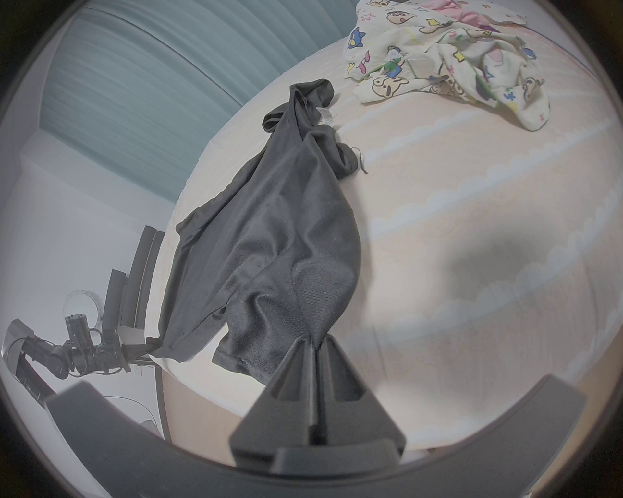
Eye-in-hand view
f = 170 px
**Question:** How far from the camera would you say the spot at pixel (316, 175) is? Tell me briefly.
**Answer:** Around 135 millimetres.

**Question:** Not the pixel distance, the real one: how far is the spot at pixel (387, 295) from the spot at pixel (258, 365)? Tell me briefly.
**Answer:** roughly 120 millimetres

**Question:** Depth estimate for the spot at pixel (250, 156), please. Tell me briefly.
**Answer:** 328 millimetres or so.

**Question:** Report the point-to-point distance between the spot at pixel (370, 272) and the spot at pixel (250, 156). Tell me briefly.
**Answer:** My estimate is 352 millimetres.

**Question:** How far is the spot at pixel (156, 237) from where the picture was taken? Tell me briefly.
**Answer:** About 1611 millimetres.

**Question:** Checking: how far is the spot at pixel (434, 147) from my camera right now? Tell me briefly.
**Answer:** I'd estimate 115 millimetres.

